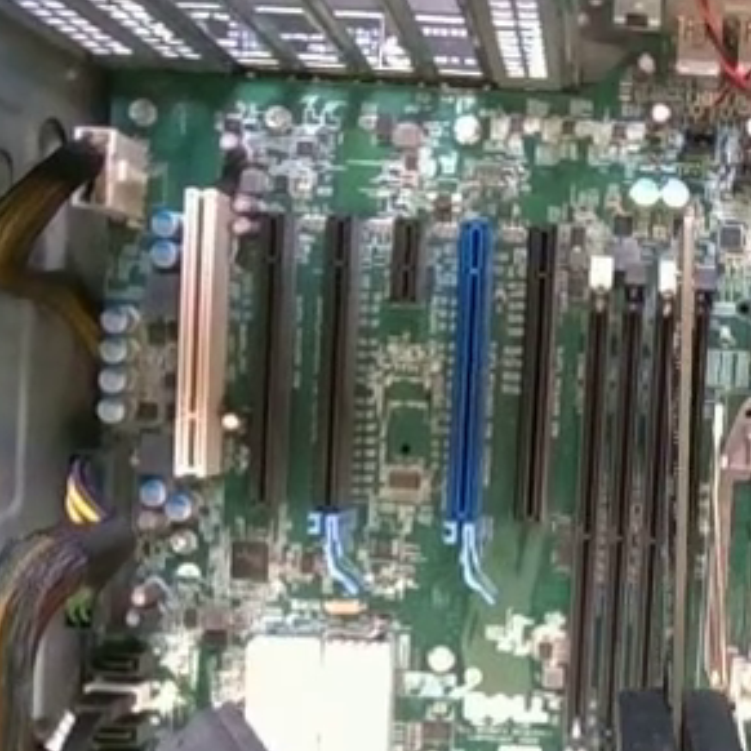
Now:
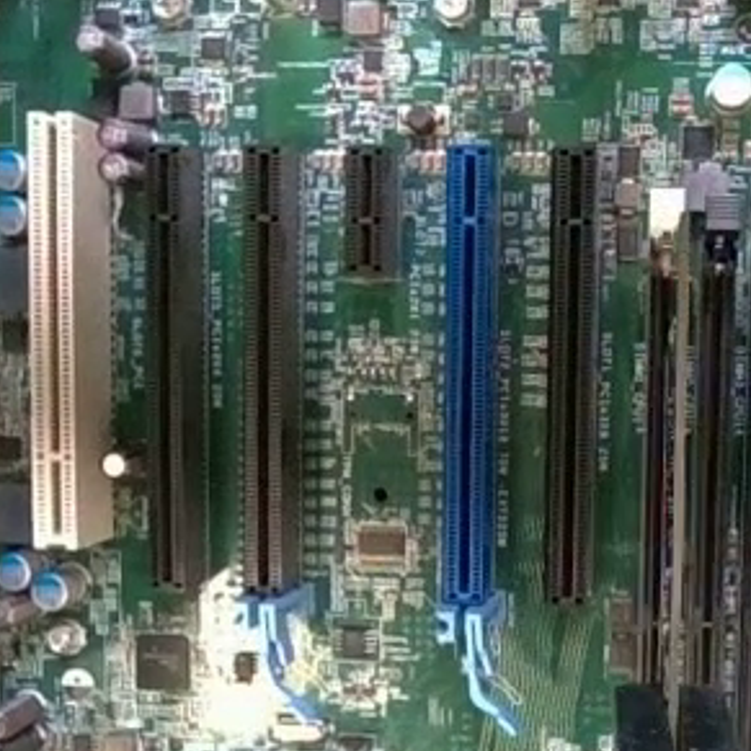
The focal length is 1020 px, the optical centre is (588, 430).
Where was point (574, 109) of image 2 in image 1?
[543, 201]
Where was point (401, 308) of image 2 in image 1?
[424, 325]
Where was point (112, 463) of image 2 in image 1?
[229, 420]
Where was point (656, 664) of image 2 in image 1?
[586, 565]
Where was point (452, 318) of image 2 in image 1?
[461, 333]
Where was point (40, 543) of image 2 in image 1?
[179, 472]
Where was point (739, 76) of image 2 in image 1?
[650, 185]
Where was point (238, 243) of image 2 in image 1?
[318, 278]
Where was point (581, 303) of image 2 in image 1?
[545, 327]
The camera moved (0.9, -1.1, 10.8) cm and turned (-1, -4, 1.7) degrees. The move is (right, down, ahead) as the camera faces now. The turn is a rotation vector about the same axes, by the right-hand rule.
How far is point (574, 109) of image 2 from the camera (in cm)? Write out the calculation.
Match in image 1: (543, 201)
Lens distortion: small
Without the rotation = (543, 201) rotated by (1, 4, -1.7) degrees = (607, 183)
Shift in y = 183 - 109 = 74 px
Pixels from centre = 183 - 430 = -247 px
Depth = (focal length * move down - pixels from centre * move ahead) / shift = (1020 * (-1.1) - (-247) * 10.8) / 74 = (-1122 - (-2667.6)) / 74 = 1545.6 / 74 = 20.9 cm
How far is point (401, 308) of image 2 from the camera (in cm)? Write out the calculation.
Match in image 1: (424, 325)
Lens distortion: small
Without the rotation = (424, 325) rotated by (1, 4, -1.7) degrees = (493, 312)
Shift in x = 493 - 401 = 92 px
Pixels from centre = 493 - 588 = -95 px
Depth = (focal length * move right - pixels from centre * move ahead) / shift = (1020 * 0.9 - (-95) * 10.8) / 92 = (918 - (-1026)) / 92 = 1944 / 92 = 21.1 cm
